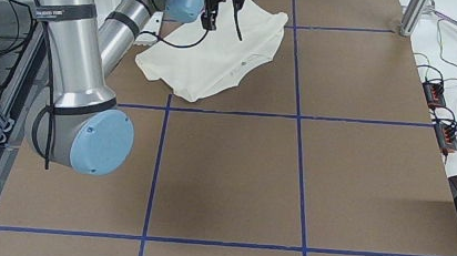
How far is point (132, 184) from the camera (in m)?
1.10
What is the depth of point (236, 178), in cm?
111.5
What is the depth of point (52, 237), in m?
1.02
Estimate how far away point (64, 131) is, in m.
0.67
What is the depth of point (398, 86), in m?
1.30
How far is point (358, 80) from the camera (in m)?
1.32
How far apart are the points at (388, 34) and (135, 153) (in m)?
0.96
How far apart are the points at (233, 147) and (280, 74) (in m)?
0.32
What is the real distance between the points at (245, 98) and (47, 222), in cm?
65.8
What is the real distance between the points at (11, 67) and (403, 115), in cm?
204.6
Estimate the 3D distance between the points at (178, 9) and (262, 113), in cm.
48.4
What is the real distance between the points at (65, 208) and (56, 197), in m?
0.05
